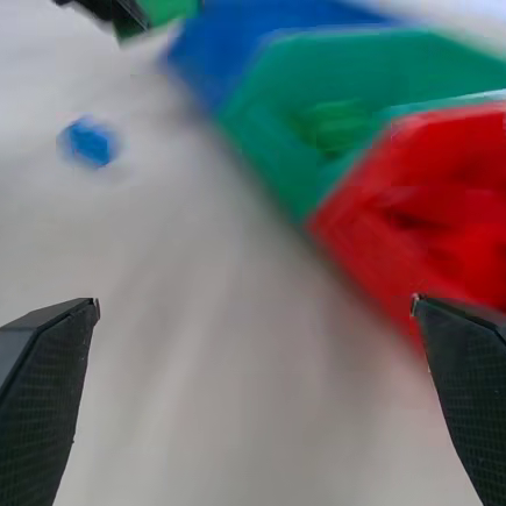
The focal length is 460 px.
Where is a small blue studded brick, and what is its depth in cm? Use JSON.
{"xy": [87, 140], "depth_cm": 29.3}
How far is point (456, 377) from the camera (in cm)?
8.5
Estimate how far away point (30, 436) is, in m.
0.068
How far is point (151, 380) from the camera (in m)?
0.184
